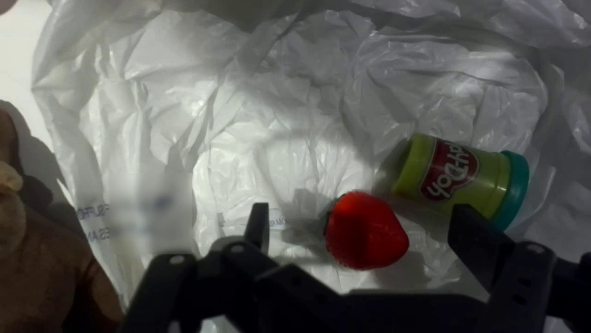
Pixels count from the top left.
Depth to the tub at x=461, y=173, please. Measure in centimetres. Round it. 17 centimetres.
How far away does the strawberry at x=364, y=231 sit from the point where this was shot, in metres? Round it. 0.18 metres.
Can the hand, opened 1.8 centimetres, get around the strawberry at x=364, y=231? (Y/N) N.
